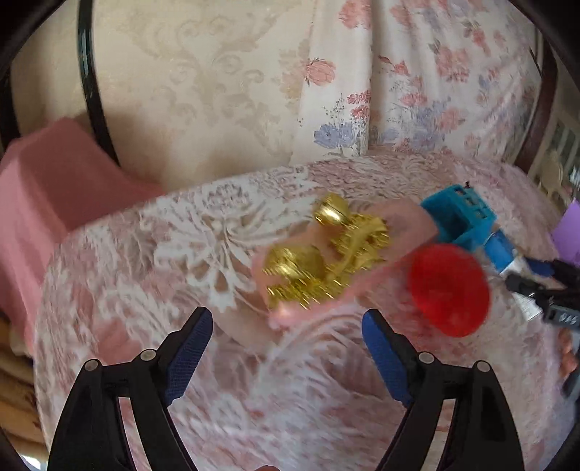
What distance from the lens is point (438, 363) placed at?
0.06 m

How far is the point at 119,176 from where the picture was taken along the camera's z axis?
14.41 inches

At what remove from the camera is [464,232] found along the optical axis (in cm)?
14.0

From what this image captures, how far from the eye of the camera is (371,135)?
502 mm

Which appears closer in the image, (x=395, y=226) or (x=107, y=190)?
(x=395, y=226)

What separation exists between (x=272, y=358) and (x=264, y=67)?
53.1cm

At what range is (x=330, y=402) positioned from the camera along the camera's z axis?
10.2 cm

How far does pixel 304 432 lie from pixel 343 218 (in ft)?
0.40

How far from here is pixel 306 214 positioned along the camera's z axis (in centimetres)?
19.2

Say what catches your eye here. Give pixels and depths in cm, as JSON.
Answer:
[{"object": "red ball", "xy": [450, 288], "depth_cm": 10.2}, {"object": "dispenser", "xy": [459, 219], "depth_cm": 15.0}, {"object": "pink case", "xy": [301, 308], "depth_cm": 10.8}]

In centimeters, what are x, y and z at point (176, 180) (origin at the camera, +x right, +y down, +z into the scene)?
(-28.6, -18.4, 51.3)

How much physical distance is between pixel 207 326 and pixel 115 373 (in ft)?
0.18

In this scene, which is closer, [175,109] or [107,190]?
[107,190]

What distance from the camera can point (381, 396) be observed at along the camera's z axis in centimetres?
10.3

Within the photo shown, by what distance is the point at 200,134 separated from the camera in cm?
45.0

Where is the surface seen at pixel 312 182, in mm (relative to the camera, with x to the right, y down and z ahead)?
(27, -71, 223)

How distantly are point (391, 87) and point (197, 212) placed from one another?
1.759 ft

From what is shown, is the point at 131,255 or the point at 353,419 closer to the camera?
the point at 353,419
